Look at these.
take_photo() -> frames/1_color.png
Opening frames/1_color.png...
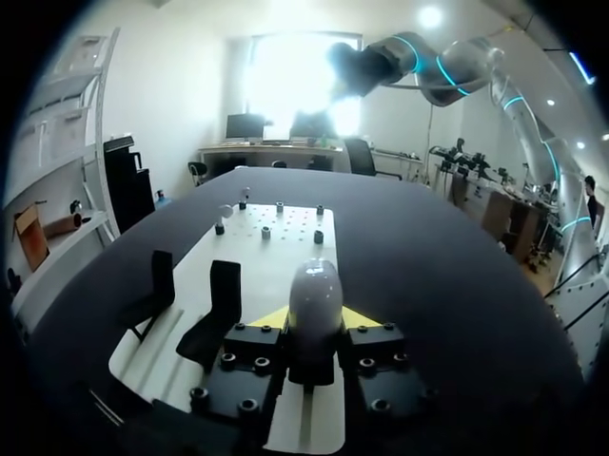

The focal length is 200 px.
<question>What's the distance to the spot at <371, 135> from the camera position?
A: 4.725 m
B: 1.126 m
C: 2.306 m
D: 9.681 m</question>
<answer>C</answer>
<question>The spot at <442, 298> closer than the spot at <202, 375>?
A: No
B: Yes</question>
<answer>A</answer>
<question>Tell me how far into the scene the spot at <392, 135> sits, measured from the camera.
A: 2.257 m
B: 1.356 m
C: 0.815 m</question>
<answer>A</answer>
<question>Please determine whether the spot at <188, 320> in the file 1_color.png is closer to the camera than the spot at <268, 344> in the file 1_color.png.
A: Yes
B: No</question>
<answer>B</answer>
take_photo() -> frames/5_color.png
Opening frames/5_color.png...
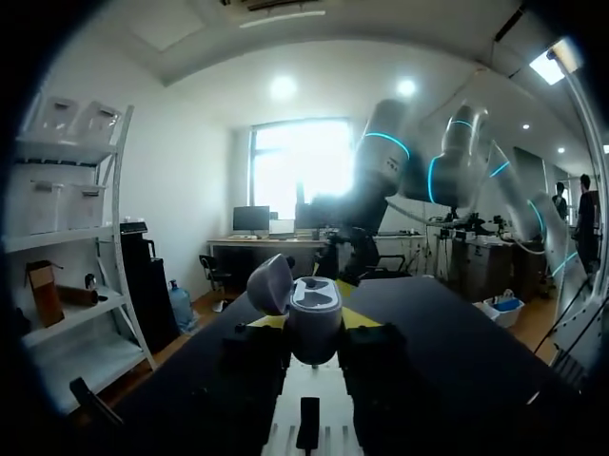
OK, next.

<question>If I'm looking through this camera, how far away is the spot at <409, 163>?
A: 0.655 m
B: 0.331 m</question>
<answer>B</answer>
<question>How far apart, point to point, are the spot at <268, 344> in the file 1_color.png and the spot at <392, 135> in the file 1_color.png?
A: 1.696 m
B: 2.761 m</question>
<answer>B</answer>
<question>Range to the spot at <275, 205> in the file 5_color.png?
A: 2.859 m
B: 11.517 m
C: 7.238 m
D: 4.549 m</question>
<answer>A</answer>
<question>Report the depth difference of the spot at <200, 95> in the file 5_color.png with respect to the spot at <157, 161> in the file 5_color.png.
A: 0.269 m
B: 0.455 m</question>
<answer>A</answer>
